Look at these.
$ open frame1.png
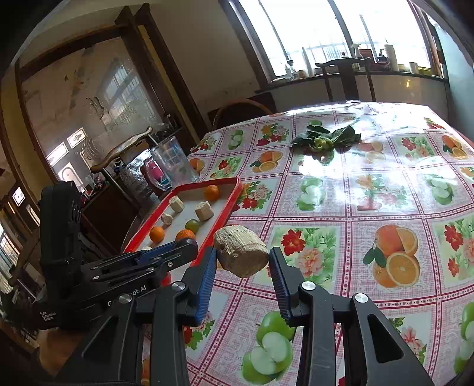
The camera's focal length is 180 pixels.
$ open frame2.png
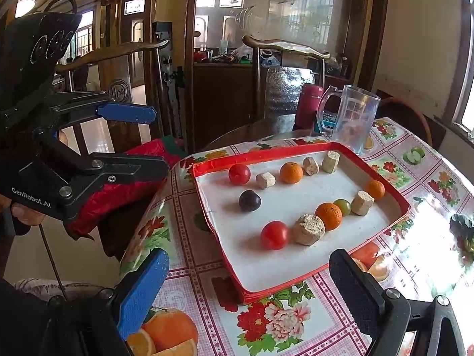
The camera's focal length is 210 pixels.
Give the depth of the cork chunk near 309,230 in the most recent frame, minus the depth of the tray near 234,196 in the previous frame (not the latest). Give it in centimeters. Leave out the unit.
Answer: -11.7
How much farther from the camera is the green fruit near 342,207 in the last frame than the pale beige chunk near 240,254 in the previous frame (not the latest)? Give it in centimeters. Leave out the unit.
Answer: 14.8
